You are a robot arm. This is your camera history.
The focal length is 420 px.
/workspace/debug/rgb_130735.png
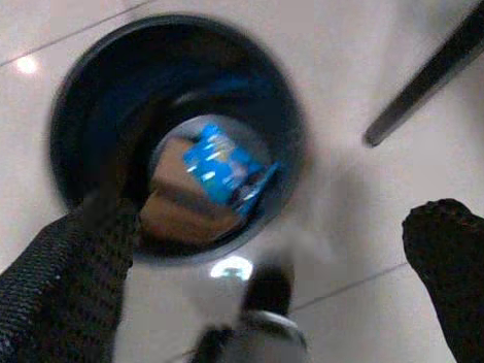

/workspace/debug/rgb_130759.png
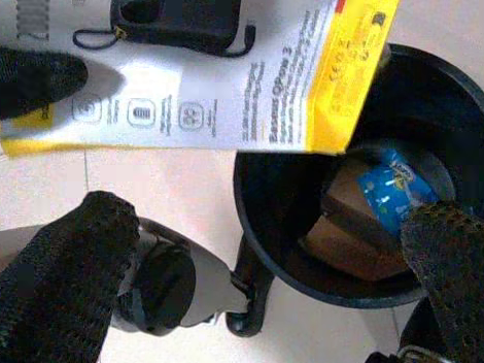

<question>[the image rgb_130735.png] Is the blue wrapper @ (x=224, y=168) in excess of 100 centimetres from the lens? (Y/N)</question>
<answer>N.</answer>
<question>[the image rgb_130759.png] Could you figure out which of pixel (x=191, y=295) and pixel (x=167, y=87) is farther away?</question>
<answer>Pixel (x=191, y=295).</answer>
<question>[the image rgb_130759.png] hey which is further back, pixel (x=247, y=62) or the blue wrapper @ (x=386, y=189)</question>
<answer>The blue wrapper @ (x=386, y=189).</answer>
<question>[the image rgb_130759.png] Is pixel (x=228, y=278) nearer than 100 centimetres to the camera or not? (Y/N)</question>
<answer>Y.</answer>
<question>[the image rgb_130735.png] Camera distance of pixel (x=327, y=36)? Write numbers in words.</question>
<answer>Sixty-two centimetres.</answer>
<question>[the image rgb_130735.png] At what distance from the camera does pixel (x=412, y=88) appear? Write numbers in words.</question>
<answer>Thirty-nine centimetres.</answer>
